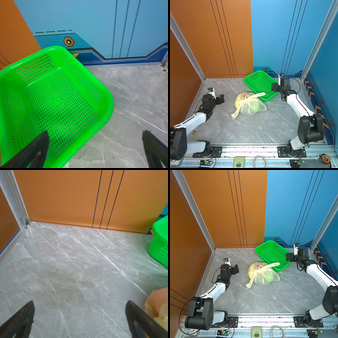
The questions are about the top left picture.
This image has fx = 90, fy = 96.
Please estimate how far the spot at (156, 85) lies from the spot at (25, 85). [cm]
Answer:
Estimated: 53.4 centimetres.
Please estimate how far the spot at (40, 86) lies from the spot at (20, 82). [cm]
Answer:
Estimated: 7.0 centimetres.
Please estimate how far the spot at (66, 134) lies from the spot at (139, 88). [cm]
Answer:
Estimated: 30.3 centimetres.
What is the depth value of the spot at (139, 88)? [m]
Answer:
Somewhere near 0.347 metres.
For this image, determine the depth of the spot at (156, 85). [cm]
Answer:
Depth: 34.0 centimetres.
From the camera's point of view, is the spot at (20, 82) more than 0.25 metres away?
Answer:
Yes
